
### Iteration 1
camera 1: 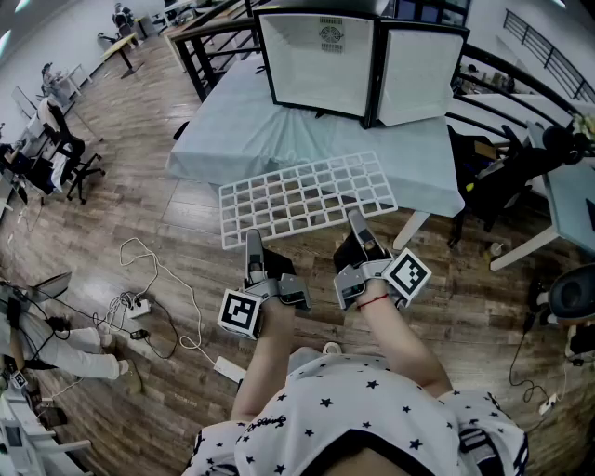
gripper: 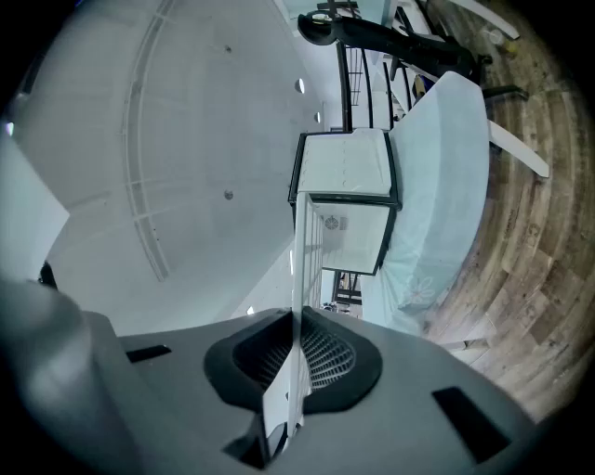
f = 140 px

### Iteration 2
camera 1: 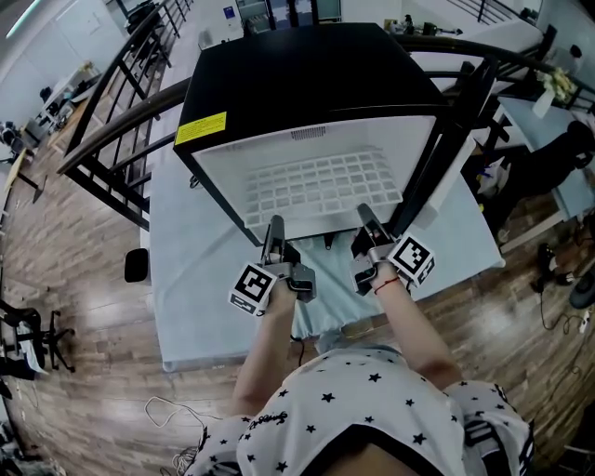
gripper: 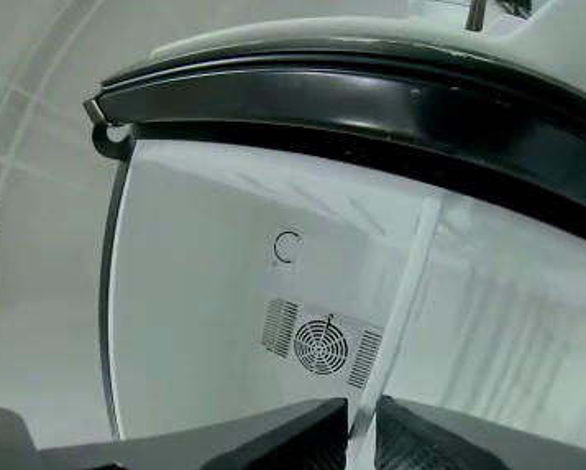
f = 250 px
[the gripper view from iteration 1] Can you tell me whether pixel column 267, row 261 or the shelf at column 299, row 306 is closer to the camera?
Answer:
shelf at column 299, row 306
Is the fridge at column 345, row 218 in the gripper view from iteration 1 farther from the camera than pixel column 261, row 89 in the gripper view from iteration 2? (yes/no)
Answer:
yes
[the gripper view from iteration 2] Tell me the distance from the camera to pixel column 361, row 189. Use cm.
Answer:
12.3
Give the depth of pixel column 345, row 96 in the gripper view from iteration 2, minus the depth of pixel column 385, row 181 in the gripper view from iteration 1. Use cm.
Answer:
-40.5
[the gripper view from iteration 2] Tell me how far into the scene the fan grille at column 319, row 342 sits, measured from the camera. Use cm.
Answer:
32.8
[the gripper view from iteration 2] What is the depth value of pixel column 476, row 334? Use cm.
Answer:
23.3
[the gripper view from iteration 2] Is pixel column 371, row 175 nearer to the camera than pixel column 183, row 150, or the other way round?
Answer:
pixel column 371, row 175
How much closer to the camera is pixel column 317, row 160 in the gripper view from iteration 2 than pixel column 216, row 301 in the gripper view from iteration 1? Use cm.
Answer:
134.1
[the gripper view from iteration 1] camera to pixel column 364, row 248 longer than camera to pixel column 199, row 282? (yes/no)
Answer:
no
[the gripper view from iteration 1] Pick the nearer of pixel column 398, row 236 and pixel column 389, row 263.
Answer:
pixel column 398, row 236
